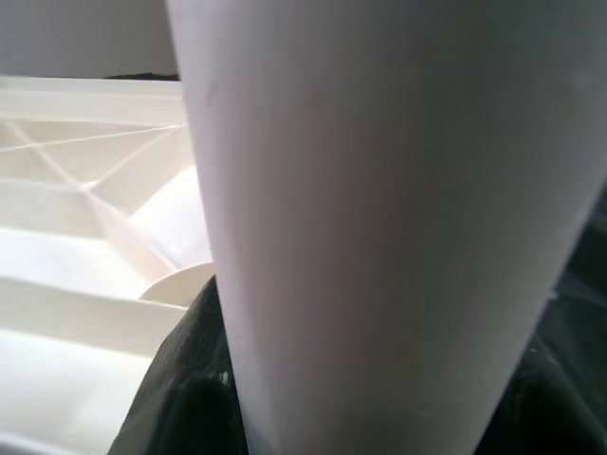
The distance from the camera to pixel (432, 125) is 0.04 metres.
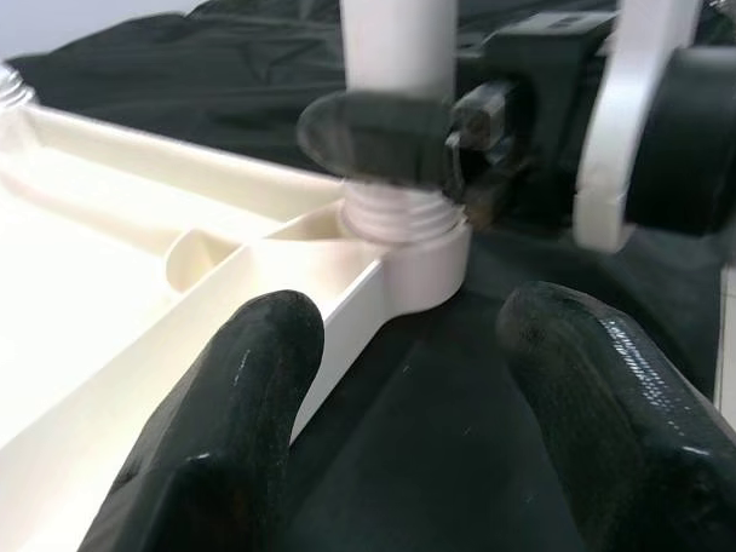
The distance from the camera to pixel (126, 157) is 0.26 metres.
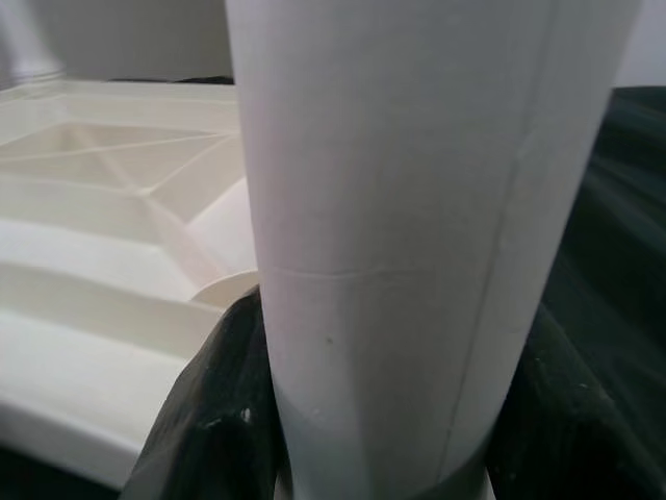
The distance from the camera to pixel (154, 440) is 0.06 metres.
